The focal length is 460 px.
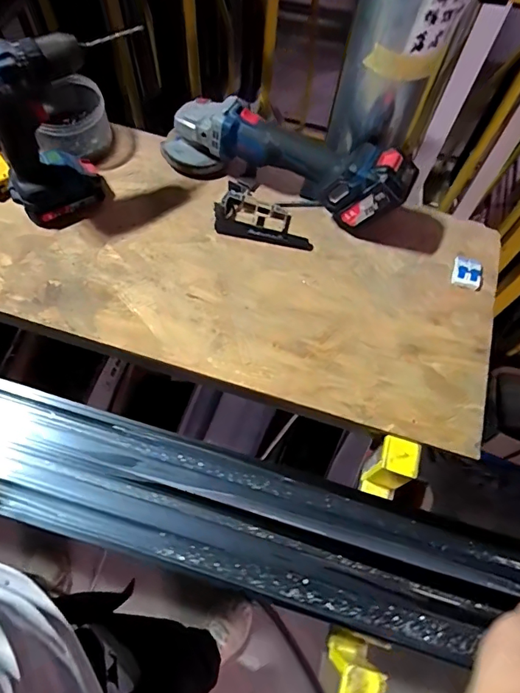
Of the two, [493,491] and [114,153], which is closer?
[114,153]

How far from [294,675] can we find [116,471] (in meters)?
1.032

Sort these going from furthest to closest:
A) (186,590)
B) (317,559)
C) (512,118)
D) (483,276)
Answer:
(186,590) → (512,118) → (483,276) → (317,559)

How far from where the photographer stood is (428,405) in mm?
592

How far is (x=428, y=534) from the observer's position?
20.14 inches

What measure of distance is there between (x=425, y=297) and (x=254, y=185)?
309 millimetres

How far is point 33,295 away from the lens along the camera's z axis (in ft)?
2.054

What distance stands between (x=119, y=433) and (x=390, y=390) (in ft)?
1.121

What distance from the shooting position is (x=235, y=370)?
59.3 cm

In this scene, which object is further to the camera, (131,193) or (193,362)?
(131,193)

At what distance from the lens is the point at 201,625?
121.8 centimetres

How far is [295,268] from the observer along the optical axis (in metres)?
0.668

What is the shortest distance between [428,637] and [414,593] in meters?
0.041

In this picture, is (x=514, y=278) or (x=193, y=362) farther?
(x=514, y=278)

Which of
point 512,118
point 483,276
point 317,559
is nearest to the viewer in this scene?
point 317,559

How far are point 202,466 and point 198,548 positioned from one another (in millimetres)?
85

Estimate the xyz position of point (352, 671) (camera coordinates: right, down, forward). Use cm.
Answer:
(9.6, 33.7, 48.0)

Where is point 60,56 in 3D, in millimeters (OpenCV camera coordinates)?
(-224, -326, 520)

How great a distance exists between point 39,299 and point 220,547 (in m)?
0.399

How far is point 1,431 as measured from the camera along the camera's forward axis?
1.775 ft

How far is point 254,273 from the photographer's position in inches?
25.93

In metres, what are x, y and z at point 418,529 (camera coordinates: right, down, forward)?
(0.175, 0.202, 0.512)

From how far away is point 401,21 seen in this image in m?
0.515
